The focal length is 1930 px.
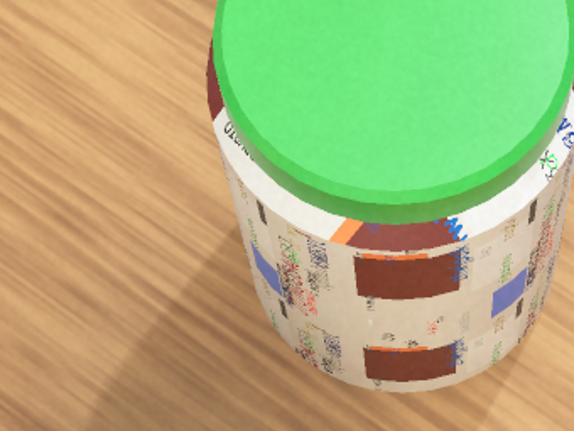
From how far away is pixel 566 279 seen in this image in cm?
49.7

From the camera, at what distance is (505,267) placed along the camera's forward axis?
1.367 ft

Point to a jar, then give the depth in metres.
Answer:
(399, 125), 0.374 metres

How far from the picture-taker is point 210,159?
0.516 m

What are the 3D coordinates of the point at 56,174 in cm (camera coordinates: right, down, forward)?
(-6.2, -1.1, 51.7)

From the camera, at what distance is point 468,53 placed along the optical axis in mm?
378

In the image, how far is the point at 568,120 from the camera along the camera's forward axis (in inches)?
15.38

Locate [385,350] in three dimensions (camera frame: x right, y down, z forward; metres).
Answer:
(0.023, 0.032, 0.451)

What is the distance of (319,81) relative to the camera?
14.89 inches

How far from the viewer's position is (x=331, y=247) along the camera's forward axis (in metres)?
0.391

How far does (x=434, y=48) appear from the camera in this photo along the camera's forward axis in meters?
0.379
